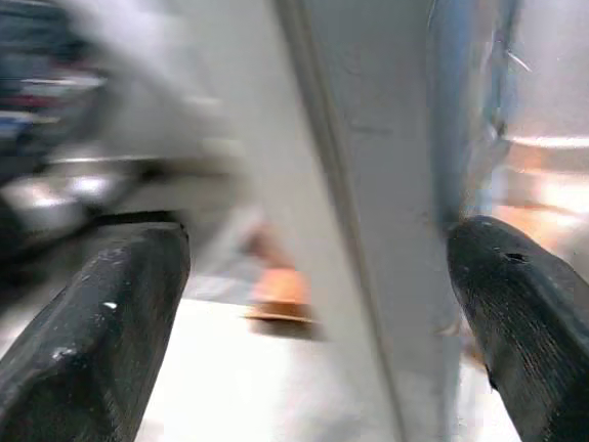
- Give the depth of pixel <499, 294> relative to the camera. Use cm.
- Around 7.5 centimeters.
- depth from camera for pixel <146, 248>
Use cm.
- Around 8.2 centimeters.
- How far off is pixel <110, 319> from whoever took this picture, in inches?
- Around 2.5 inches.
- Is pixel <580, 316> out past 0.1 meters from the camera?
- No.
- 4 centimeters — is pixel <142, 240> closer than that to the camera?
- No.
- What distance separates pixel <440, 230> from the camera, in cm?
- Around 10.7 centimeters.
